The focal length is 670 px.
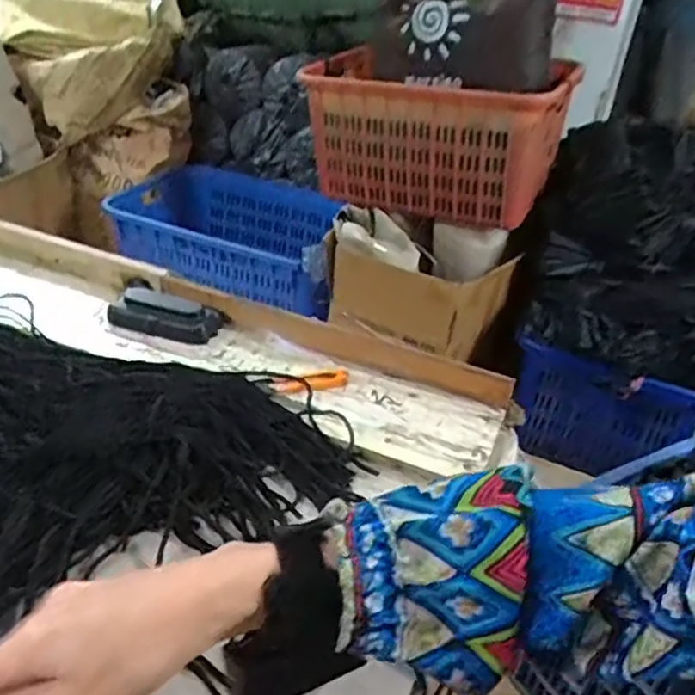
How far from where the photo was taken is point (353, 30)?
5.810ft

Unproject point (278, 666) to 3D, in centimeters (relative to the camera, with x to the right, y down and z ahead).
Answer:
(-3.3, 15.2, 32.1)

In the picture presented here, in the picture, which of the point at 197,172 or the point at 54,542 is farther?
the point at 197,172

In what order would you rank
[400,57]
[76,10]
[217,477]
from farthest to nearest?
[76,10] → [400,57] → [217,477]

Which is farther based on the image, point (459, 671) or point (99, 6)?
point (99, 6)

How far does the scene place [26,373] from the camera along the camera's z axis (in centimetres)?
57.8

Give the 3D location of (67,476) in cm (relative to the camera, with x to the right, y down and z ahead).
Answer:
(-19.9, 9.1, 47.7)

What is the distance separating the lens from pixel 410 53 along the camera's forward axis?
1.430 m

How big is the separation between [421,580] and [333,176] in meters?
1.334

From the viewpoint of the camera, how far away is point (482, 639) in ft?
0.997

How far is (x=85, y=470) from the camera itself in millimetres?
481

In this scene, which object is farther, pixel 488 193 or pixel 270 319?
pixel 488 193

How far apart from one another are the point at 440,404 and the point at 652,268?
1.049 meters

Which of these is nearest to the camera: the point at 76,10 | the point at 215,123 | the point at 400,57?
the point at 400,57

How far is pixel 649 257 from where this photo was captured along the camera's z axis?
4.731ft

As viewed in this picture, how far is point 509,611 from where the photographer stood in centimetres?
29.5

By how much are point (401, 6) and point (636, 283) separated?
751 mm

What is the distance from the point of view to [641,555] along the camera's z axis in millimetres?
293

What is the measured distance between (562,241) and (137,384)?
1.135 m

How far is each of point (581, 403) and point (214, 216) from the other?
122.7 centimetres

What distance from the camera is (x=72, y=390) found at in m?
0.560

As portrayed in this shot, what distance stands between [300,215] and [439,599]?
173.6 cm

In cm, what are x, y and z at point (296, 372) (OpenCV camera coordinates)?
(-4.8, 2.4, 63.5)
